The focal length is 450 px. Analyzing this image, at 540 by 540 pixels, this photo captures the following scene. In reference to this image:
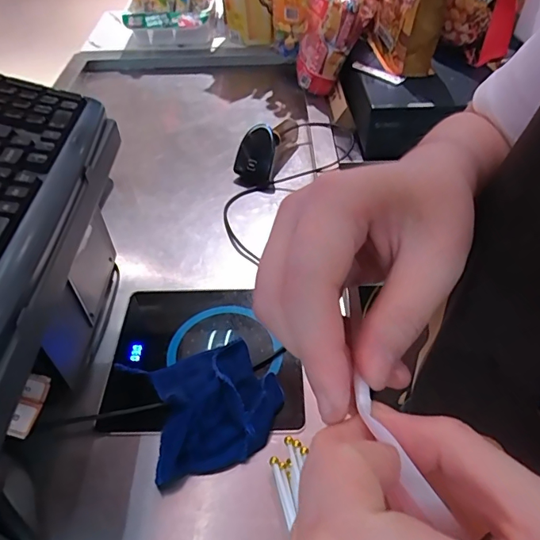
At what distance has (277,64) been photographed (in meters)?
1.102

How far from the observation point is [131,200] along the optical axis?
754 mm

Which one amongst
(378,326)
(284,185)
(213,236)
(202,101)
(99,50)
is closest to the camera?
(378,326)

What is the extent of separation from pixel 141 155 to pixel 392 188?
74.8 cm

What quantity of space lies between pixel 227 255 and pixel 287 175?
0.214 metres

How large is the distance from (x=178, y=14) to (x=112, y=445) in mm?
978

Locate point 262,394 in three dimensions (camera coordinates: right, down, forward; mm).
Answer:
(-8, 132, 476)

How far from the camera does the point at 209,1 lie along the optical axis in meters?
1.074

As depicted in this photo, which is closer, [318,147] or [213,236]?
[213,236]

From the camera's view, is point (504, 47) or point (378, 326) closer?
point (378, 326)

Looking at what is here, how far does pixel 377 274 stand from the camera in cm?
17.0

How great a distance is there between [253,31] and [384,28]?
0.388 meters

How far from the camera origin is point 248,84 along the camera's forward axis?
1.080 m

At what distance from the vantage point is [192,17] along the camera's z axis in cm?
105.7

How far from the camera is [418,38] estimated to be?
764mm

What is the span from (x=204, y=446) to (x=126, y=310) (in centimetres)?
22.7

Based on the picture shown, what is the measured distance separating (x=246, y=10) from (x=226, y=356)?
0.893 meters

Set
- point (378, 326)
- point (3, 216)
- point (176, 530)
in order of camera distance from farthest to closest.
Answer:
point (176, 530)
point (3, 216)
point (378, 326)

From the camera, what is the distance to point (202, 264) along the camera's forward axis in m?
0.651

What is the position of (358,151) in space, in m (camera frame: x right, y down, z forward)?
(0.159, -0.214, 0.817)

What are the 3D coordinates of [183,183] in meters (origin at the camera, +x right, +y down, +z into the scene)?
(-0.151, -0.151, 0.787)

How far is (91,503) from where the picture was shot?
17.30 inches

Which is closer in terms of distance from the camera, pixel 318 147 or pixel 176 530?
pixel 176 530
